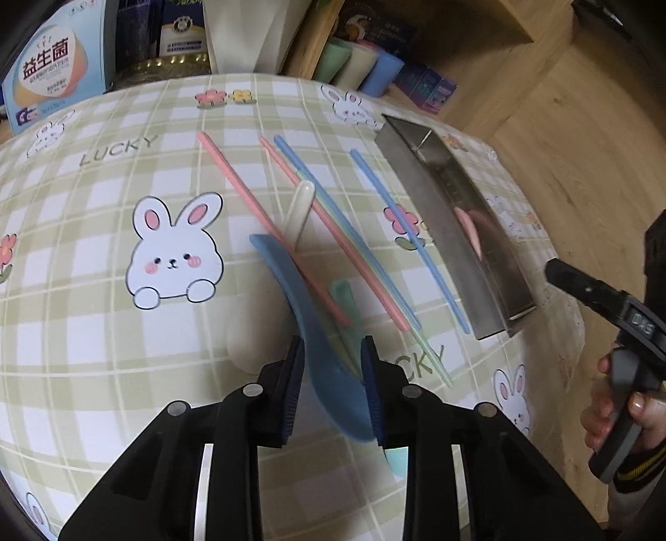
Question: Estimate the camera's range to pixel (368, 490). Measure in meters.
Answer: 0.122

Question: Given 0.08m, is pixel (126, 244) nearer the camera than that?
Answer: No.

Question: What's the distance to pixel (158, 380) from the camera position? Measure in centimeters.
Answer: 11.3

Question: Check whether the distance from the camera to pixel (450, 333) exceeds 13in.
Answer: No.

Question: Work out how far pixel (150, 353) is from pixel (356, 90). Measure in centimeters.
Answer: 57.3

